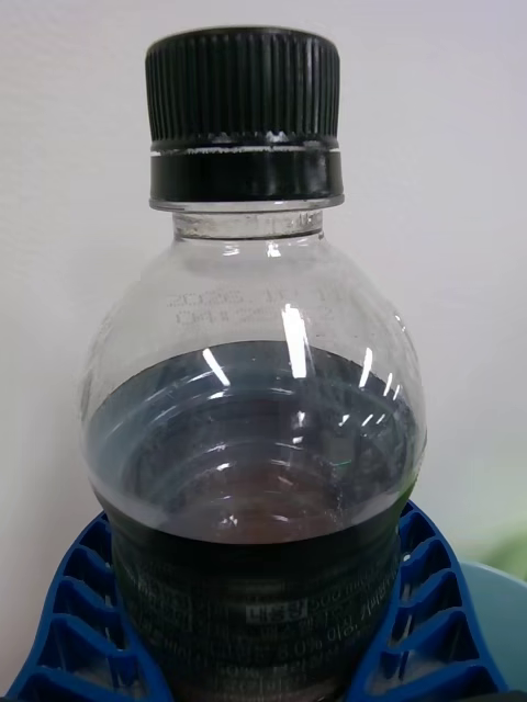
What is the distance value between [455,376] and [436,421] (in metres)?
0.034

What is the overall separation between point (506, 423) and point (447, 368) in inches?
3.53

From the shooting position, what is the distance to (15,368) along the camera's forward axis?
0.188 metres

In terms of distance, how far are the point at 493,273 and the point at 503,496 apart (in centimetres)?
20.1

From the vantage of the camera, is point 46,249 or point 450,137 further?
point 450,137

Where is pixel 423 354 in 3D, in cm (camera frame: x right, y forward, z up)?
(10.3, 27.6, -0.1)

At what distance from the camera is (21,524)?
0.211 meters

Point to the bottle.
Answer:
(250, 439)

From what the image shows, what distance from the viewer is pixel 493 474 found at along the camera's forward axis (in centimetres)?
34.6

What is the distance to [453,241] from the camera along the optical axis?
0.843ft

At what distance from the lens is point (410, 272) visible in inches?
9.90

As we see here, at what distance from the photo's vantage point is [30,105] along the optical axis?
6.56 inches

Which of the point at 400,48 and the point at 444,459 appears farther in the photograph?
the point at 444,459

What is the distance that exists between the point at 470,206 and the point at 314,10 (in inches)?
5.32

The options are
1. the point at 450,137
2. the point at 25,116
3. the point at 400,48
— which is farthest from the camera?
the point at 450,137

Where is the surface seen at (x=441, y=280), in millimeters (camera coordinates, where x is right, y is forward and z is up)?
(110, 262, 45)

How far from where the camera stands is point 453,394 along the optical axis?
0.979ft

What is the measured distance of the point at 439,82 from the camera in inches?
8.78
